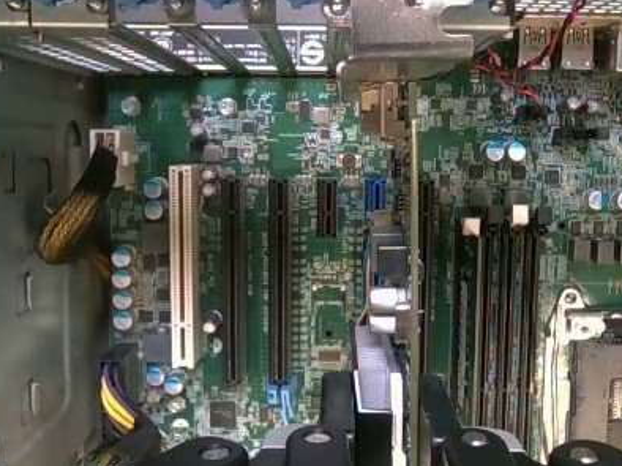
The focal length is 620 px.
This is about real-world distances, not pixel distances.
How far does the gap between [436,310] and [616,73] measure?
0.404 feet

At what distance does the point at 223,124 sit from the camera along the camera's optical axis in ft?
0.880

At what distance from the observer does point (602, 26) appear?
236 millimetres

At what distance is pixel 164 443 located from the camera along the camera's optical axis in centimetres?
28.7

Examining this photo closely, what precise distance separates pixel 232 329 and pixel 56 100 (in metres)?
0.117

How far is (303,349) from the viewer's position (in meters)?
0.280

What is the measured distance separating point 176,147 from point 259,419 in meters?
0.126

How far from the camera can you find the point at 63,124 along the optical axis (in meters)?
0.246

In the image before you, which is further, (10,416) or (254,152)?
(254,152)

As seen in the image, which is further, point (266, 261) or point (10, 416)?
point (266, 261)

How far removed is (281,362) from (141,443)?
6.9cm

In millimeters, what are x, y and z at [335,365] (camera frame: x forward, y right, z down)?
(280, 11, 59)

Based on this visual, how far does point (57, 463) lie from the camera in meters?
0.245

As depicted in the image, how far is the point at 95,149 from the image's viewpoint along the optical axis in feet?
0.753

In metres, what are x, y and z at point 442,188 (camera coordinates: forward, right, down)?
(0.269, 0.058, -0.019)

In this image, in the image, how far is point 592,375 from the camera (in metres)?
0.275

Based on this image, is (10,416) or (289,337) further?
(289,337)

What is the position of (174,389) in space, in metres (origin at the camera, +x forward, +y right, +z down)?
(0.276, -0.059, 0.068)

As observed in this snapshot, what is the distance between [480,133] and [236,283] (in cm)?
12.4

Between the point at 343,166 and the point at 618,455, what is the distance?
0.184m

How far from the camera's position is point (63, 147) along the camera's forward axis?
24.7 cm
